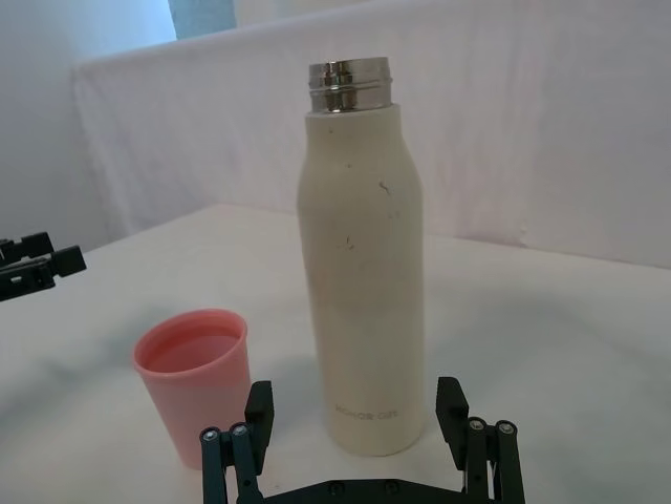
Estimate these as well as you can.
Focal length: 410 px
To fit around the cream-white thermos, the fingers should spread 6.2 cm.
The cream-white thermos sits 20.2 cm from the camera.
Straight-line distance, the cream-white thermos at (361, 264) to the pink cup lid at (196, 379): 10.9 cm.
